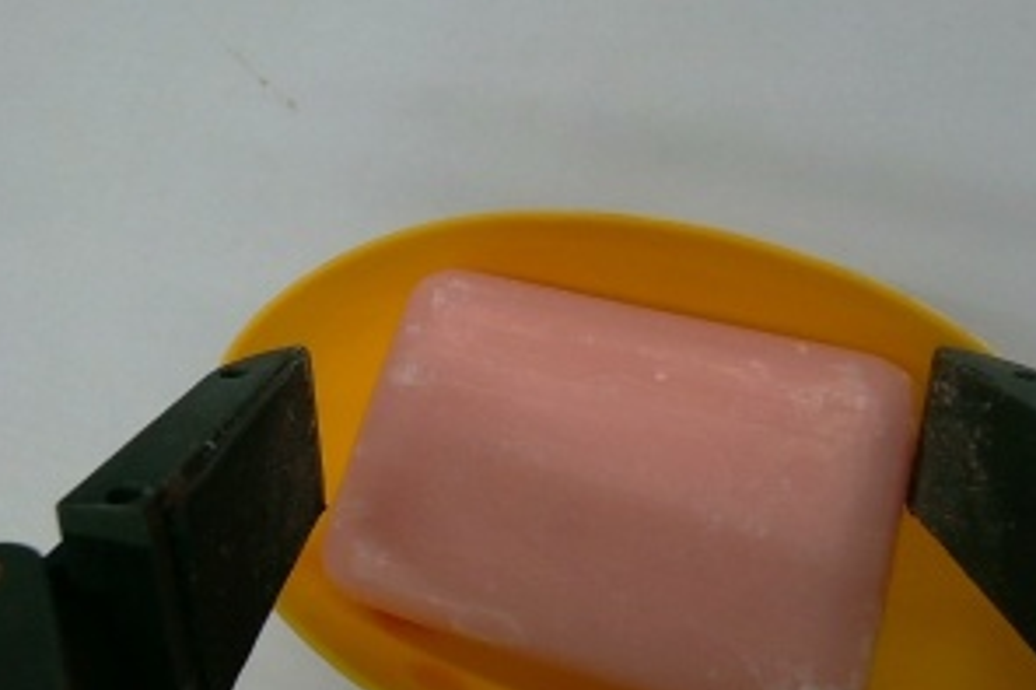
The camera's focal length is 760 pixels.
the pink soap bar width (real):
0.050 m
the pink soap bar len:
0.075 m
